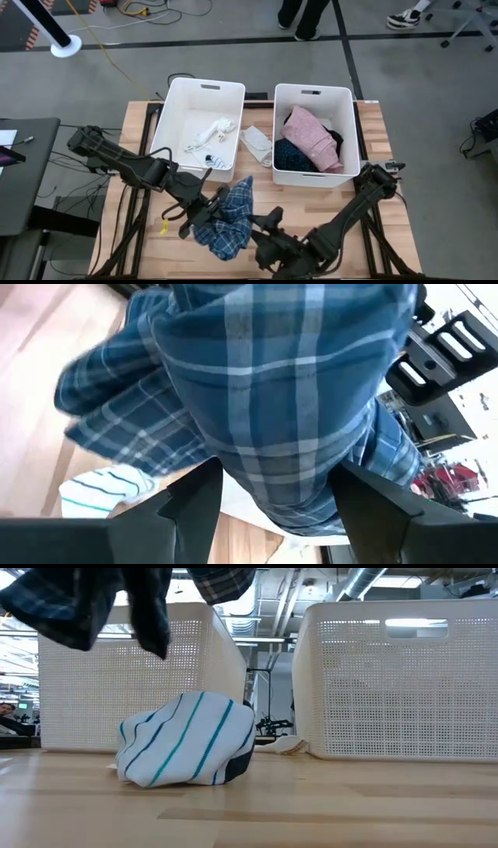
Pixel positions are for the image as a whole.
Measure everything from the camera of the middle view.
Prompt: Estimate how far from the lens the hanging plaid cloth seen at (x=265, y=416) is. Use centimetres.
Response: The depth is 7.7cm.

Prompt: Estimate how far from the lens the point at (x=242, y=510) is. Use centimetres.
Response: The depth is 41.6cm.

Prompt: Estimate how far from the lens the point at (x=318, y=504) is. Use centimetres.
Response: The depth is 10.8cm.

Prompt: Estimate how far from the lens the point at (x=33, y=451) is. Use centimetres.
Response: The depth is 26.3cm.

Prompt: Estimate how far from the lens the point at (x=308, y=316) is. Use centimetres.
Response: The depth is 6.3cm.

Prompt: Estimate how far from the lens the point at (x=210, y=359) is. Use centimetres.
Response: The depth is 6.9cm.

